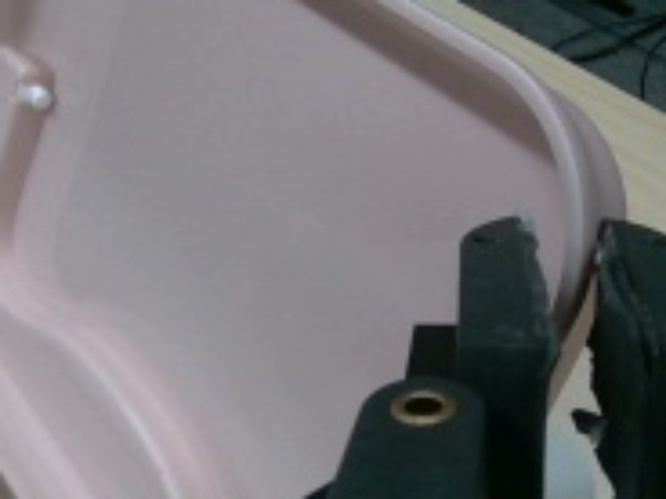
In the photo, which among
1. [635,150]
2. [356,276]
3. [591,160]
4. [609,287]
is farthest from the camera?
[635,150]

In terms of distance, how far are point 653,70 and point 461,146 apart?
137.9cm

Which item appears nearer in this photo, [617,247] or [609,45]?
[617,247]

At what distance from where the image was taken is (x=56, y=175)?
26.6 centimetres

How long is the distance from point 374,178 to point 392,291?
2.5 centimetres

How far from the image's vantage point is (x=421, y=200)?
164 millimetres

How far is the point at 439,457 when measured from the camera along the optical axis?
64 millimetres

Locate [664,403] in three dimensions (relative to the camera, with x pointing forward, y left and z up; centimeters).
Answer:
(7.1, -3.2, -1.5)

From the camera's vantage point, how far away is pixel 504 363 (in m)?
0.075

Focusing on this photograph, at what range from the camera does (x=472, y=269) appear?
9.1cm

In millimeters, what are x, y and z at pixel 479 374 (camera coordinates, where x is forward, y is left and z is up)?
(76, -14, -12)

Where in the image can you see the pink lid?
(233,247)

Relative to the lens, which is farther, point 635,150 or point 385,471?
point 635,150

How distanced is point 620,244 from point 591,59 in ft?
4.746

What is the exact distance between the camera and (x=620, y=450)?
0.263 feet

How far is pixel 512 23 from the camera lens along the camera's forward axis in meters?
1.531

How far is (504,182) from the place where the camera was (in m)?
0.143

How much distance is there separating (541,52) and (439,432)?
0.469 m
